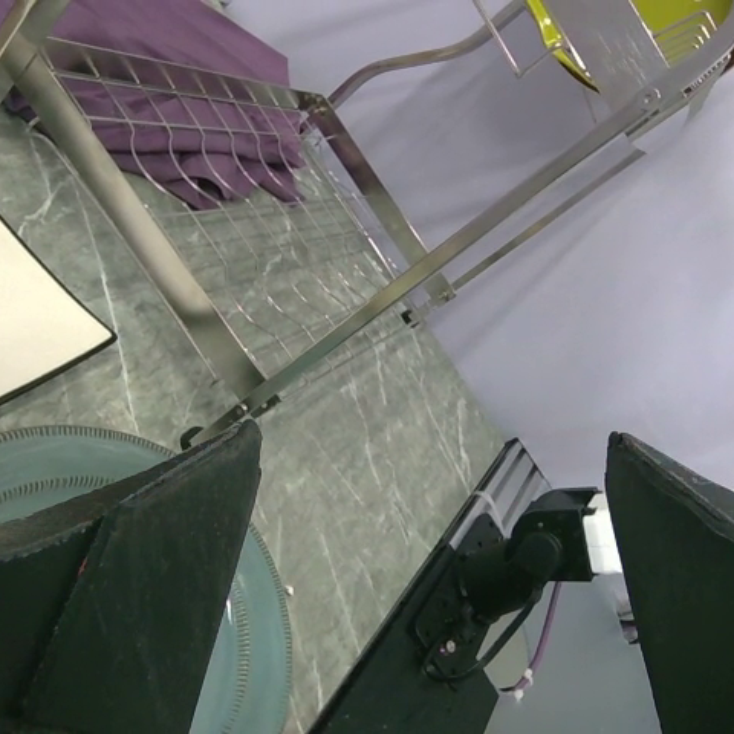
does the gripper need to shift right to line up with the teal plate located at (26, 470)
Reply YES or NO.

NO

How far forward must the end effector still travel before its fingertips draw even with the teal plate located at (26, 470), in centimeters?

approximately 6.3 cm

